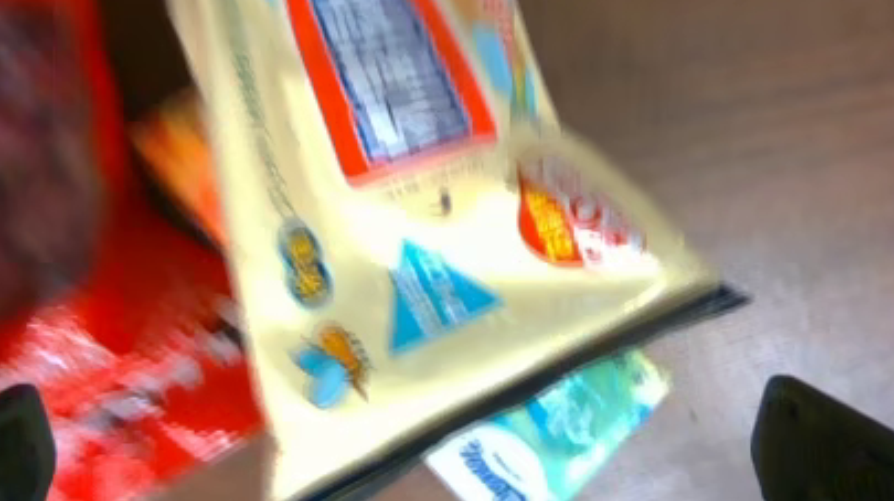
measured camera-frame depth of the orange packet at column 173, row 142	0.200 m
